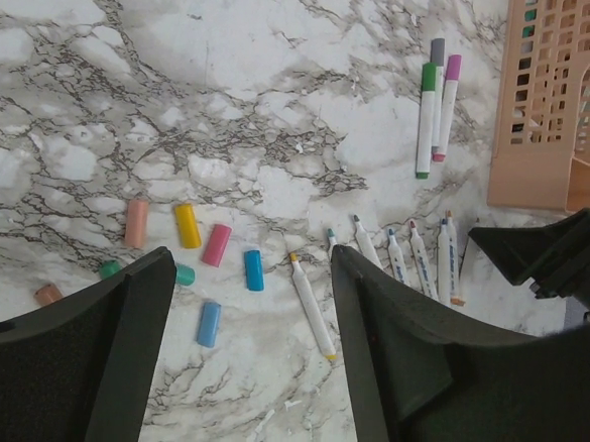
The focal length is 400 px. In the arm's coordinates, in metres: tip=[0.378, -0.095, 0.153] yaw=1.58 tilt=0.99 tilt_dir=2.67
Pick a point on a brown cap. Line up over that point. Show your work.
Brown cap: at (48, 291)
Going straight down, the gripper lands at: (143, 227)
Gap right in the picture ≈ -0.055 m
Gap up in the picture ≈ -0.033 m
Picture right, in the arm's axes = (cos(yaw), sin(yaw)) = (cos(1.58), sin(1.58)) = (-0.009, 1.000)
Picture up, in the arm's axes = (-sin(yaw), cos(yaw)) = (-1.000, -0.009)
Move = gap right · picture right + gap up · picture up = -0.055 · (-0.009, 1.000) + (-0.033) · (-1.000, -0.009) = (0.033, -0.055) m
Goal = tip + move = (0.378, -0.095) + (0.033, -0.055) = (0.411, -0.150) m
Length of the move = √(0.033² + (-0.055)²) = 0.064 m
Lined up before moving (within 0.02 m)? 0.064 ≥ 0.02, so no
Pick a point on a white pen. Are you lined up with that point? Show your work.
White pen: at (313, 313)
Going straight down, the gripper lands at: (143, 227)
Gap right in the picture ≈ 0.145 m
Gap up in the picture ≈ -0.083 m
Picture right, in the arm's axes = (cos(yaw), sin(yaw)) = (cos(1.58), sin(1.58)) = (-0.009, 1.000)
Picture up, in the arm's axes = (-sin(yaw), cos(yaw)) = (-1.000, -0.009)
Move = gap right · picture right + gap up · picture up = 0.145 · (-0.009, 1.000) + (-0.083) · (-1.000, -0.009) = (0.082, 0.146) m
Goal = tip + move = (0.378, -0.095) + (0.082, 0.146) = (0.460, 0.051) m
Length of the move = √(0.082² + 0.146²) = 0.167 m
Lined up (within 0.02 m)? 0.167 ≥ 0.02, so no
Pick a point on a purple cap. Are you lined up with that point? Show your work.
Purple cap: at (454, 64)
Going straight down, the gripper lands at: (143, 227)
Gap right in the picture ≈ 0.347 m
Gap up in the picture ≈ 0.163 m
Picture right, in the arm's axes = (cos(yaw), sin(yaw)) = (cos(1.58), sin(1.58)) = (-0.009, 1.000)
Picture up, in the arm's axes = (-sin(yaw), cos(yaw)) = (-1.000, -0.009)
Move = gap right · picture right + gap up · picture up = 0.347 · (-0.009, 1.000) + 0.163 · (-1.000, -0.009) = (-0.166, 0.346) m
Goal = tip + move = (0.378, -0.095) + (-0.166, 0.346) = (0.212, 0.251) m
Length of the move = √((-0.166)² + 0.346²) = 0.384 m
Lined up (within 0.02 m)? 0.384 ≥ 0.02, so no
